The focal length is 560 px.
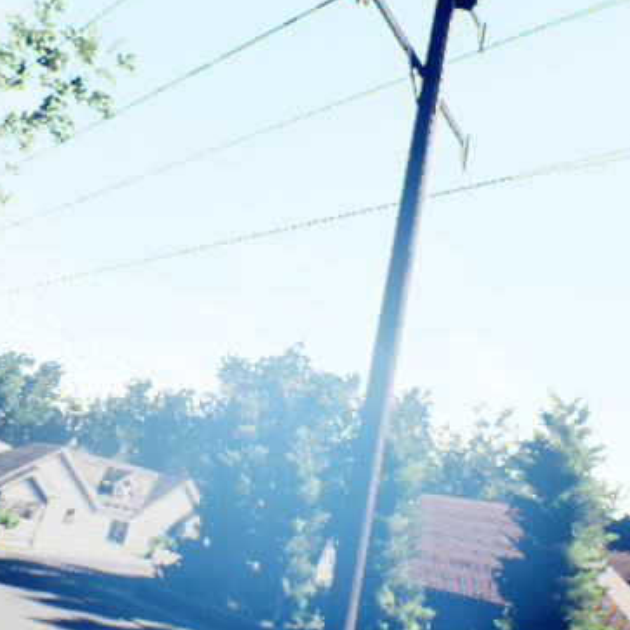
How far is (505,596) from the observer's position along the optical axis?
17.0 metres

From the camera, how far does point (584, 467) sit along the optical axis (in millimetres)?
17934

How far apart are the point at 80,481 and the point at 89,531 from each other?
194 inches

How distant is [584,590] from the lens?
15.8 m

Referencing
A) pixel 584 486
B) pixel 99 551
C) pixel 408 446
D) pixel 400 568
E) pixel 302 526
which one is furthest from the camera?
pixel 99 551

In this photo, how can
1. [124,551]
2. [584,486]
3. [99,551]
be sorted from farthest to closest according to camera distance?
[124,551], [99,551], [584,486]

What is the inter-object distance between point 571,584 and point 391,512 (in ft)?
22.3

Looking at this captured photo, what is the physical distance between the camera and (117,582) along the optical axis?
27940 millimetres

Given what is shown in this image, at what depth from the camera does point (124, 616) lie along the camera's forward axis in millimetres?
20427

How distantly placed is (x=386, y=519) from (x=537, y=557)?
18.7ft

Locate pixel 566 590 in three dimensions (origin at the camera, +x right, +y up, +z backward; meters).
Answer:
(7.93, -8.78, -16.71)

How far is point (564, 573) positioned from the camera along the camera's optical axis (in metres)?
17.2

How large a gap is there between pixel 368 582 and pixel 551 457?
8146 millimetres

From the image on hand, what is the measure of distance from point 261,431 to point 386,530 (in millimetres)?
8791

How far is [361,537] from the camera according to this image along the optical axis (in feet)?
13.1

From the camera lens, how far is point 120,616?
2051 cm

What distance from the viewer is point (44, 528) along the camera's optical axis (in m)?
47.1

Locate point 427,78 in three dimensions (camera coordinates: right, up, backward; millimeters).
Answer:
(1089, 2221, -5635)

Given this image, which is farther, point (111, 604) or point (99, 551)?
point (99, 551)

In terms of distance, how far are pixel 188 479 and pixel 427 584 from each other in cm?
4281

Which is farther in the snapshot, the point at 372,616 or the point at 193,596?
the point at 193,596

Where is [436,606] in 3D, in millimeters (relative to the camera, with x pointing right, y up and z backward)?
(4857, -11748, -21067)
